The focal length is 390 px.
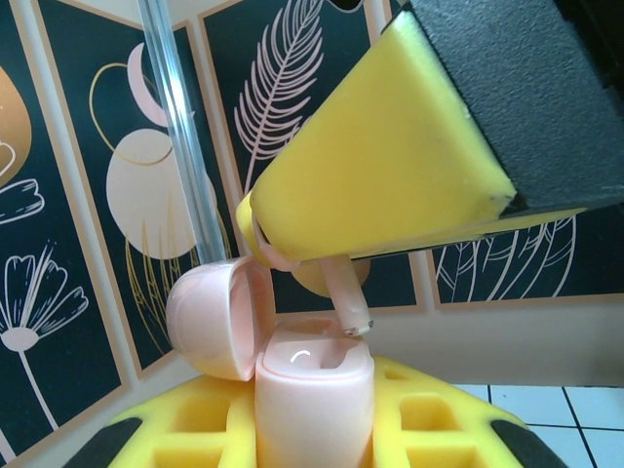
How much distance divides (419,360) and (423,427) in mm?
699

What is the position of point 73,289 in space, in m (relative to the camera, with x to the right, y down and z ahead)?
(-0.348, 0.078, 0.563)

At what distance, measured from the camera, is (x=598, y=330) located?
23.53 inches

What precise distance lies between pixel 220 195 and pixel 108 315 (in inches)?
12.74

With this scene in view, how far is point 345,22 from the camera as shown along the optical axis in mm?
645

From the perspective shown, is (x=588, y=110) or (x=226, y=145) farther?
(x=226, y=145)

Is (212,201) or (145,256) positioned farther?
(212,201)

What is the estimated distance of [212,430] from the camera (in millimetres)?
70

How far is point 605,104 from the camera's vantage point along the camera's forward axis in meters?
0.06

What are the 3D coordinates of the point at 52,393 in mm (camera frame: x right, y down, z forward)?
(-349, 212, 516)

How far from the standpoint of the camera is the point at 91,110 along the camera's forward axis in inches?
24.72

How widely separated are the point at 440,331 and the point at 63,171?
0.67 meters

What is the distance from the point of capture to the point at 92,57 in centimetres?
64.4

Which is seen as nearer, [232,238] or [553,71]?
[553,71]

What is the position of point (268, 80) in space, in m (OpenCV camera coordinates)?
(-0.078, -0.291, 0.719)

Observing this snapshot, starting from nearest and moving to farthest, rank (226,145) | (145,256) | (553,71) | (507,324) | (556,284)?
(553,71)
(556,284)
(507,324)
(145,256)
(226,145)

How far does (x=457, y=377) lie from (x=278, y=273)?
394 millimetres

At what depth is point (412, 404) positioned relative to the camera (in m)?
0.07

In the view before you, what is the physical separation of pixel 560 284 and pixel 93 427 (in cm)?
74.5

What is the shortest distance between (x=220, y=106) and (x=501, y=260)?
594 mm

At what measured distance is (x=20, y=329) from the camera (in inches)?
19.38

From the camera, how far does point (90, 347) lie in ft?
1.88

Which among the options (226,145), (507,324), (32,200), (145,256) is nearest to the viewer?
(32,200)
